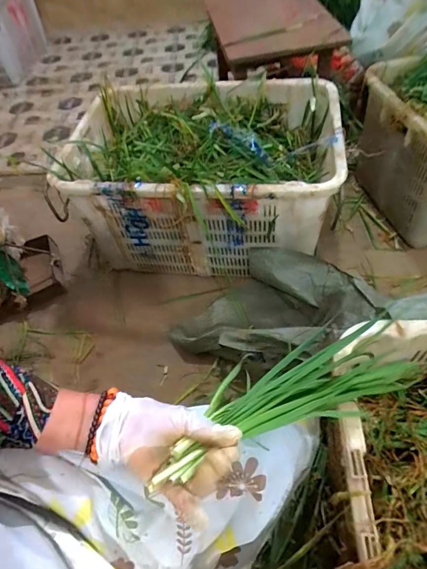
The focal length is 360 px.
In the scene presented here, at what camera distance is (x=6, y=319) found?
1.056 metres

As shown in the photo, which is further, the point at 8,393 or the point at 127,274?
the point at 127,274

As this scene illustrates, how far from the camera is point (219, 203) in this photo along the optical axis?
85.1 cm

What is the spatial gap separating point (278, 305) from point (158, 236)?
0.383 meters

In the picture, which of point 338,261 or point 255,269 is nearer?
point 255,269

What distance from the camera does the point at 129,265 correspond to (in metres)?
1.146

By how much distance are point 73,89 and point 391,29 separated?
6.426 ft

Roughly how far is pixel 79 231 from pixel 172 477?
1132mm

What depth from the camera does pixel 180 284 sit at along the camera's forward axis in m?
1.123

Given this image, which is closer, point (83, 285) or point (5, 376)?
point (5, 376)

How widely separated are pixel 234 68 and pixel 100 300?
95.5 centimetres

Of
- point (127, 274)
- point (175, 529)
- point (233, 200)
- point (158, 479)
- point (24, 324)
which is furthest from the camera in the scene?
point (127, 274)

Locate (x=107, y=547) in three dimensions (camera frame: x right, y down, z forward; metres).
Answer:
(-0.102, 0.254, 0.352)

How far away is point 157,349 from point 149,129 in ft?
2.498

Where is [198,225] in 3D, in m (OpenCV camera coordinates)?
(-0.037, -0.150, 0.917)

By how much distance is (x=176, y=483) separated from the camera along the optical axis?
0.326 metres

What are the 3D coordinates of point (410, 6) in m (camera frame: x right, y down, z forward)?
(0.637, -0.898, 1.177)

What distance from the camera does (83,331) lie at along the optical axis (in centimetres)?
104.3

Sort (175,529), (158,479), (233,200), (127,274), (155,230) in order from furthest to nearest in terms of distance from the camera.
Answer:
(127,274)
(155,230)
(233,200)
(175,529)
(158,479)

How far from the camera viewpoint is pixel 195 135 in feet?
3.632

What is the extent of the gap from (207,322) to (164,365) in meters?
0.165

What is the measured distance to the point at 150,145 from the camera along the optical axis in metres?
1.167

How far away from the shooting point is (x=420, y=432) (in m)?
0.557
